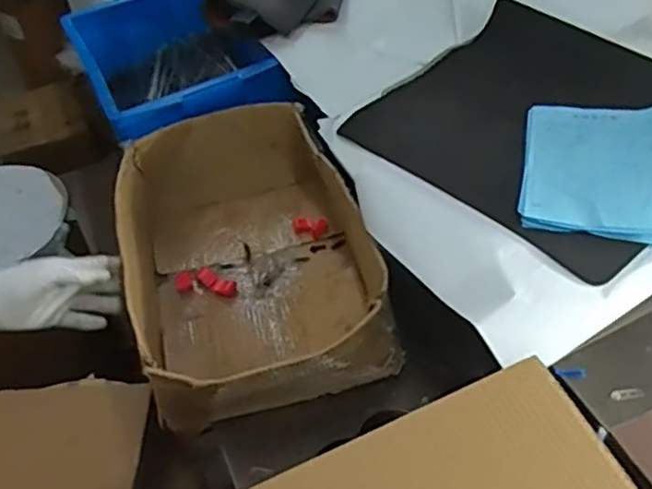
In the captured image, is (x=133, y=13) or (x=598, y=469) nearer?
(x=598, y=469)

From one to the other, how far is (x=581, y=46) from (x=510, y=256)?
367 millimetres

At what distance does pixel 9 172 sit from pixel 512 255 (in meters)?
1.127

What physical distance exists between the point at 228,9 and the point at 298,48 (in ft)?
0.452

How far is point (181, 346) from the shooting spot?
2.787 feet

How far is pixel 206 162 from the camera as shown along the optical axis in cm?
102.9

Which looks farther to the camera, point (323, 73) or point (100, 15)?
point (100, 15)

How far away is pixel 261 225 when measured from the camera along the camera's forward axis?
994mm

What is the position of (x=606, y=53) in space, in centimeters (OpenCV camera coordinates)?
(35.6, -24.2, 87.6)

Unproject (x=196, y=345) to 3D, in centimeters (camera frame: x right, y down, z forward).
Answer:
(-15.9, 12.4, 85.0)

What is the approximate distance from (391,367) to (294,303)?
0.165 meters

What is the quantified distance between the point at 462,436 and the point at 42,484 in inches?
23.54

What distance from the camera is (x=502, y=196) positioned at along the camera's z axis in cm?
80.5

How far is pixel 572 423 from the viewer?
1.803 feet

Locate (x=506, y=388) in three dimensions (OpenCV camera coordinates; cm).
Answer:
(14.9, 11.9, 56.9)

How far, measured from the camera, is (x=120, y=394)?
92.0 cm

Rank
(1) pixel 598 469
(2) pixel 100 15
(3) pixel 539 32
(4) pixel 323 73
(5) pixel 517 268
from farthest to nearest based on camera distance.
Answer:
(2) pixel 100 15
(4) pixel 323 73
(3) pixel 539 32
(5) pixel 517 268
(1) pixel 598 469

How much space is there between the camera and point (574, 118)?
0.810 m

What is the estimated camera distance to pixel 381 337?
717 millimetres

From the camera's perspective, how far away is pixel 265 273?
92.4 centimetres

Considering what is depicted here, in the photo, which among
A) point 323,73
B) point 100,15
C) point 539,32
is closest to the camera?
point 539,32

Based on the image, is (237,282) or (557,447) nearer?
(557,447)

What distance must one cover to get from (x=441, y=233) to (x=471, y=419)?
223 mm
